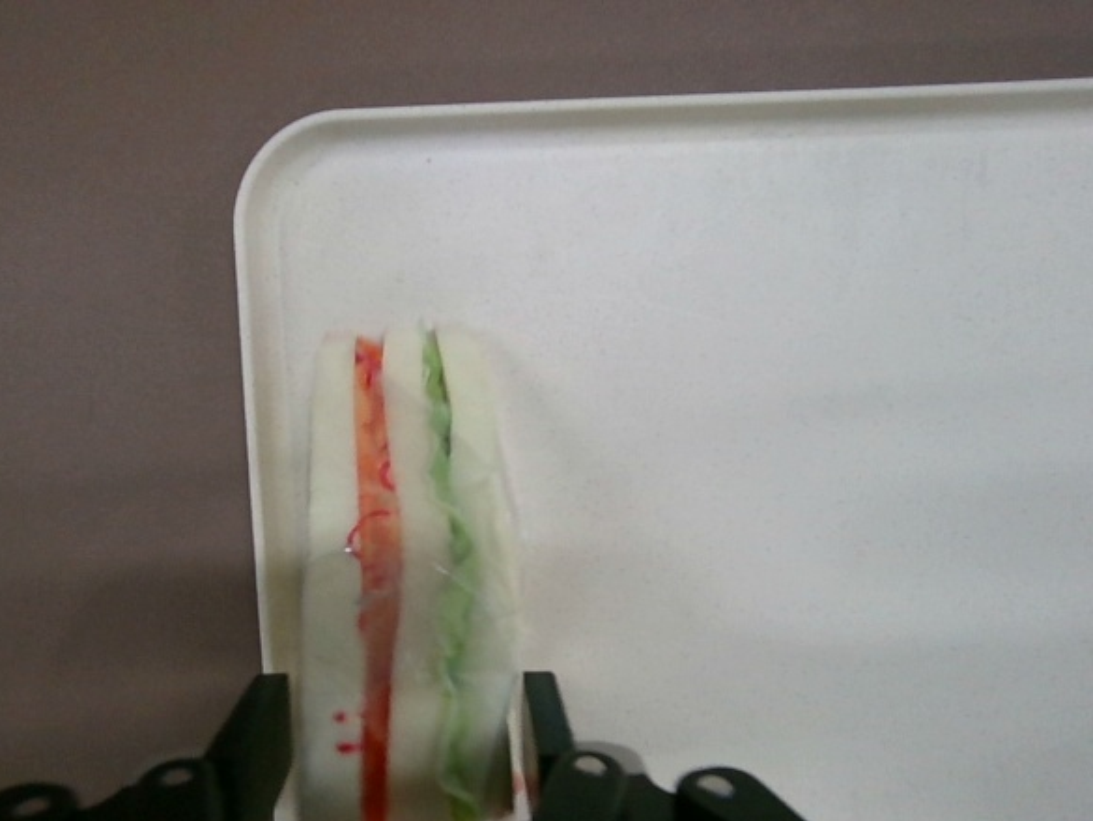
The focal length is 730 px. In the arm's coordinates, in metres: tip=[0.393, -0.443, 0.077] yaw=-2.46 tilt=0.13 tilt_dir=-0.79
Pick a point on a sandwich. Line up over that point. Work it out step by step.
Sandwich: pixel (406, 619)
Spot straight below the gripper: (446, 690)
Gap right in the image: about -0.009 m
Gap up in the image: about 0.015 m
Image right, in the arm's axes = (cos(yaw), sin(yaw)) = (cos(-2.46), sin(-2.46)) = (-0.777, -0.630)
Image up, in the arm's axes = (-sin(yaw), cos(yaw)) = (0.630, -0.777)
Move = gap right * image right + gap up * image up = -0.009 * (-0.777, -0.630) + 0.015 * (0.630, -0.777) = (0.016, -0.006) m
Goal = tip + move = (0.393, -0.443) + (0.016, -0.006) = (0.409, -0.449) m
Length of the move = sqrt(0.016^2 + (-0.006)^2) = 0.017 m
Lined up before the move (within 0.02 m)? 0.017 < 0.02, so yes
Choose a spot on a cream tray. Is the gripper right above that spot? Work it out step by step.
Cream tray: pixel (794, 374)
Spot straight below the gripper: (446, 690)
Gap right in the image: about 0.107 m
Gap up in the image: about 0.074 m
Image right, in the arm's axes = (cos(yaw), sin(yaw)) = (cos(-2.46), sin(-2.46)) = (-0.777, -0.630)
Image up, in the arm's axes = (-sin(yaw), cos(yaw)) = (0.630, -0.777)
Move = gap right * image right + gap up * image up = 0.107 * (-0.777, -0.630) + 0.074 * (0.630, -0.777) = (-0.037, -0.125) m
Goal = tip + move = (0.393, -0.443) + (-0.037, -0.125) = (0.356, -0.568) m
Length of the move = sqrt((-0.037)^2 + (-0.125)^2) = 0.130 m
Lined up (within 0.02 m)? 0.130 >= 0.02, so no
